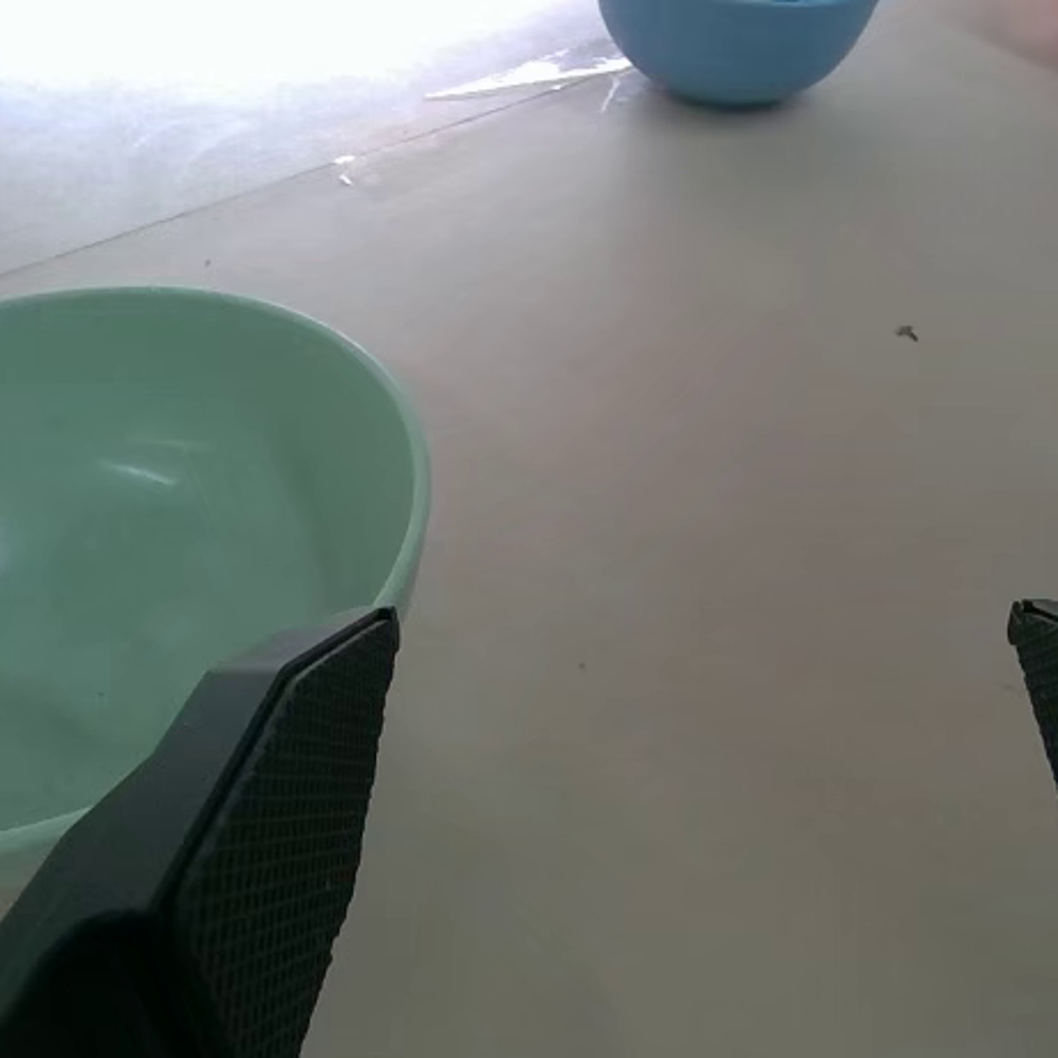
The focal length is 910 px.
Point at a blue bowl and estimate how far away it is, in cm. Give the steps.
Pixel: (774, 47)
Edge pixels: (625, 53), (845, 53)
Size in the image = 845 − 625 = 220 px
Real size ≈ 9.2 cm
Distance from the camera = focal length × real size / size in the image = 910 × 9.2 / 220 = 38.1 cm
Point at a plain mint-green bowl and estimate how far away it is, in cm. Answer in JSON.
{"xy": [131, 551], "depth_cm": 19.8}
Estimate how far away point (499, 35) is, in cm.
42.3
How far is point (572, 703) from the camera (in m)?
0.185
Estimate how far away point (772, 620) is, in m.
0.204
